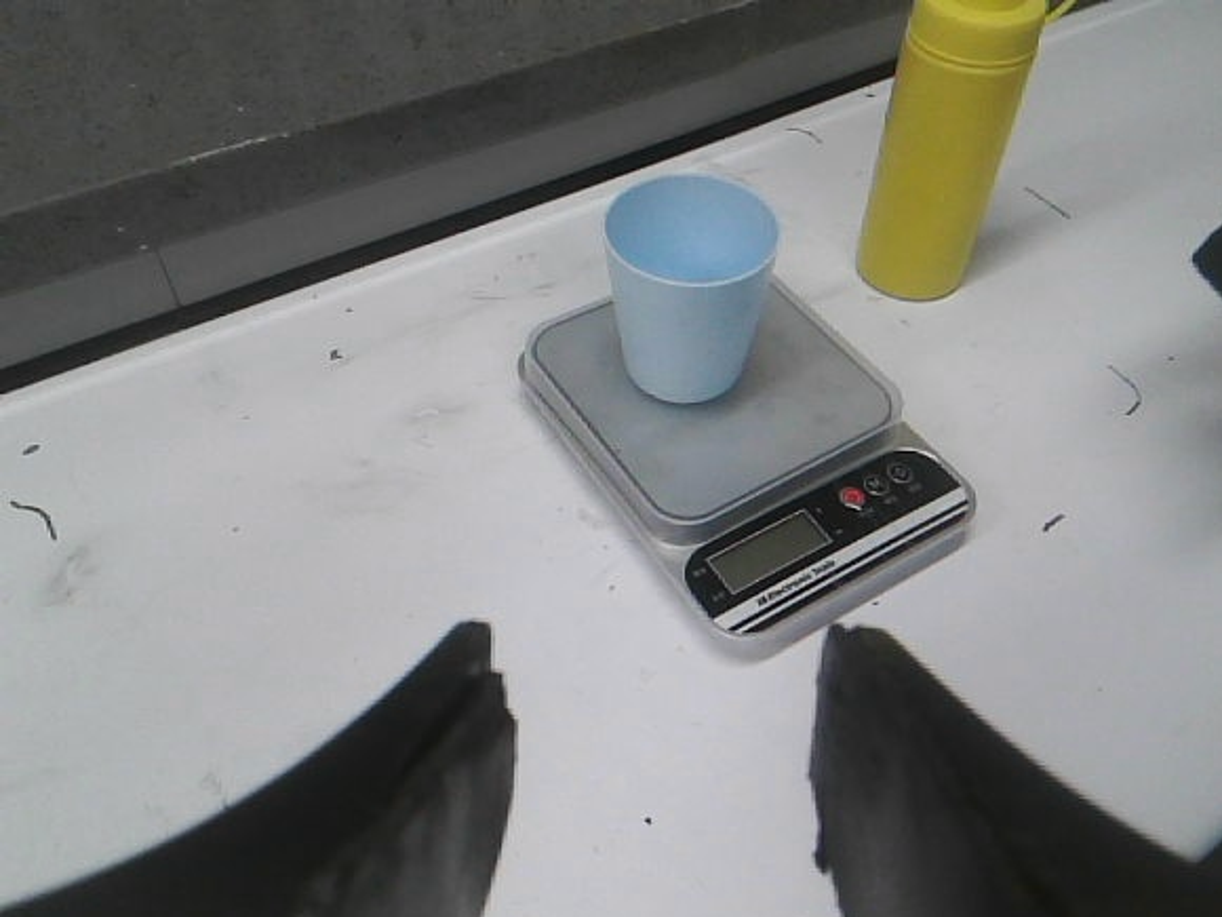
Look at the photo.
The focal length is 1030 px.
How long is it, the cup at (x=690, y=241)? Answer in centimeters.
Answer: About 10.1 cm.
Judging by the image, how wide do you think the cup at (x=690, y=241) is? Answer in centimeters.
Answer: About 6.3 cm.
What's the depth of the bottle at (x=966, y=53) in this frame? Answer in centimeters.
Answer: About 47.8 cm.
